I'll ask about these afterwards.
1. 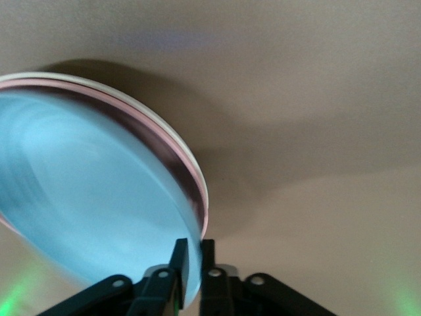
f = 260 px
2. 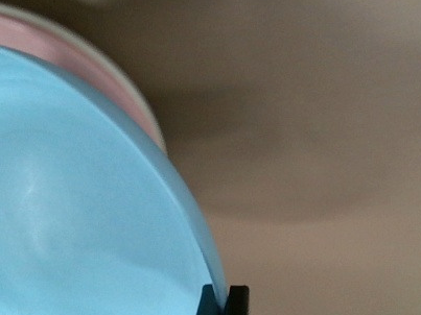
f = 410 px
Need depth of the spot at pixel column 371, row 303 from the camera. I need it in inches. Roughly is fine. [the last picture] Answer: 15 in.
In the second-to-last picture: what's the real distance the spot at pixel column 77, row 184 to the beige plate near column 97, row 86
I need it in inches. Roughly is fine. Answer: 3 in.
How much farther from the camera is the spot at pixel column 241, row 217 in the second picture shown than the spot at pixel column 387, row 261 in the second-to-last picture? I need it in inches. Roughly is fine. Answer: 3 in.
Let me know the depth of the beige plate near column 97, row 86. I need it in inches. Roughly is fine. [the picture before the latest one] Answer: 6 in.
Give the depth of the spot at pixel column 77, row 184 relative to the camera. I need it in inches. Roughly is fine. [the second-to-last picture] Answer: 8 in.
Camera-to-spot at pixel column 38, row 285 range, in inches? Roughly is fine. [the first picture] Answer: 14 in.
